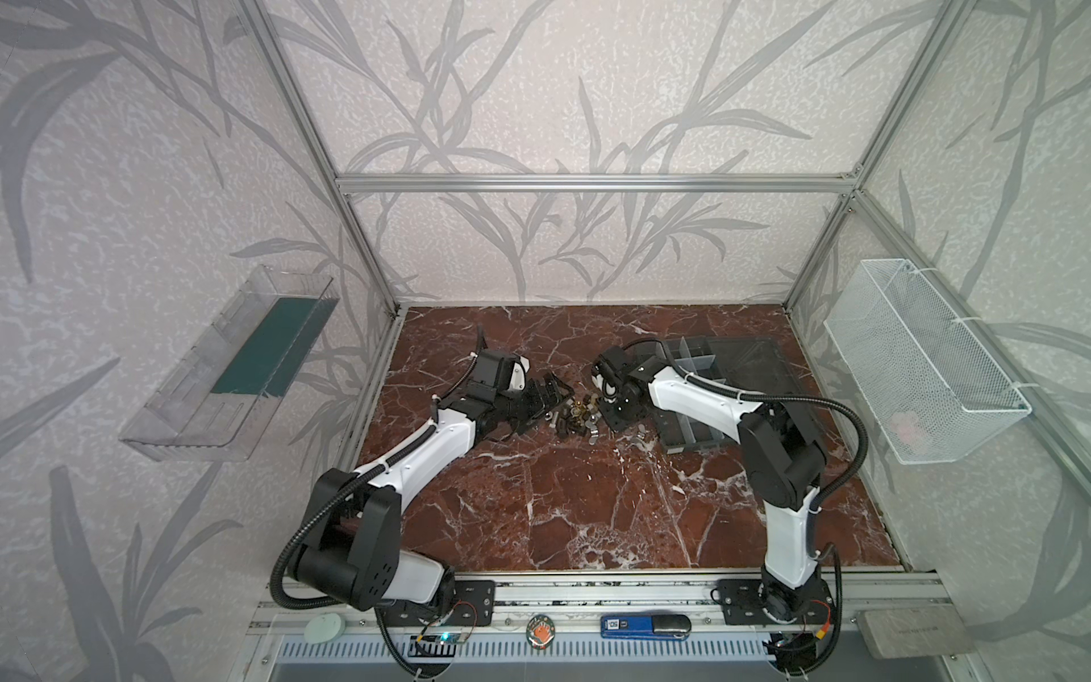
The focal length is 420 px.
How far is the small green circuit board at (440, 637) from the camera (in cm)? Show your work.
Edges: (409, 637), (471, 637)
Physical size: about 10.5 cm
Size in pixels = 471 - 409 = 62 px
Depth = focal length * physical size / size in pixels = 420 * 10.5 / 62 = 71.1 cm
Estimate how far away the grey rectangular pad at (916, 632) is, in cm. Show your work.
Edges: (864, 635), (968, 629)
Physical size: about 17.6 cm
Size in pixels = sqrt((968 - 864)^2 + (635 - 629)^2) = 104 px
Depth = focal length * physical size / size in pixels = 420 * 17.6 / 104 = 71.1 cm
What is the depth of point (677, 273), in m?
1.210
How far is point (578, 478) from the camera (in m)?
0.908
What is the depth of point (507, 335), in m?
1.176
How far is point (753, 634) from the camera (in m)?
0.726
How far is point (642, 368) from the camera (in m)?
0.712
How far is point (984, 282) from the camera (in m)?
0.699
